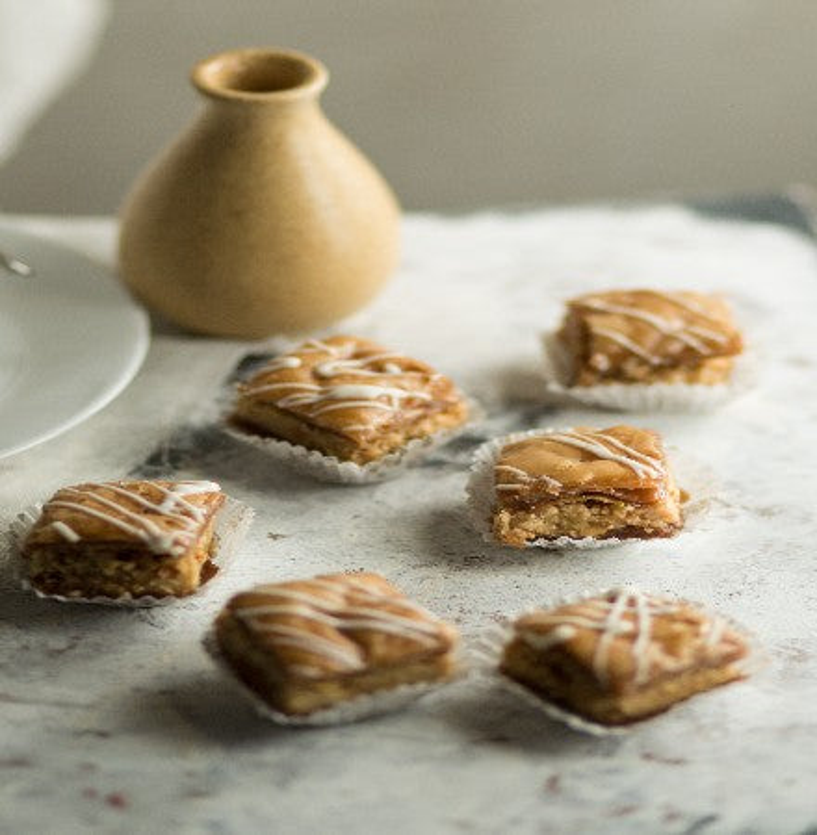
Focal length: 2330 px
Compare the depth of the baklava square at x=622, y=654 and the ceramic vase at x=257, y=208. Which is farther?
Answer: The ceramic vase, I'd say.
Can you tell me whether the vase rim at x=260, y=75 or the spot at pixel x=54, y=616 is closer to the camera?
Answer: The spot at pixel x=54, y=616, by the look of it.
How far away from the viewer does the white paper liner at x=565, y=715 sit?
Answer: The depth is 47.7 centimeters.
